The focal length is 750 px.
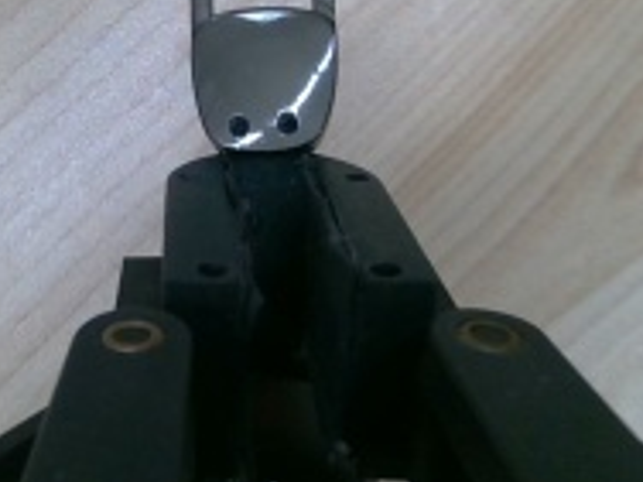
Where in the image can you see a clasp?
[261,15]

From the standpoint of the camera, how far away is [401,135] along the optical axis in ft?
0.505

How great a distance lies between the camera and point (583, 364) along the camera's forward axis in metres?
0.162

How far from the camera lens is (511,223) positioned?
0.519 ft

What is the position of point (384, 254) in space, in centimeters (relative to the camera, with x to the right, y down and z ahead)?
(0.7, 0.1, 8.6)

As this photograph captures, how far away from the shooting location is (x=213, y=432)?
0.275 feet

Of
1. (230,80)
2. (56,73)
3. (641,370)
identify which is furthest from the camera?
(641,370)

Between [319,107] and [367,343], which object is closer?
[367,343]

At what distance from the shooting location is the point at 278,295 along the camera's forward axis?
4.24 inches

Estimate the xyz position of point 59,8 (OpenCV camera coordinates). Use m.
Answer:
(-0.053, -0.048, 0.142)

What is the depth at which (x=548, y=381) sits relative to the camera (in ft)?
0.235

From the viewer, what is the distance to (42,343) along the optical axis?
147 millimetres

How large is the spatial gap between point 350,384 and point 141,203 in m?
0.078

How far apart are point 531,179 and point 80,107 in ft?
0.304

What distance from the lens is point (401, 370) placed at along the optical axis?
8.4 cm

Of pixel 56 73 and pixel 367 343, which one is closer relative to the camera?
pixel 367 343

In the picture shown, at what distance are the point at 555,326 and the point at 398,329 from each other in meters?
0.087

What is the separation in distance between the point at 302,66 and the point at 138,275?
3.9 centimetres
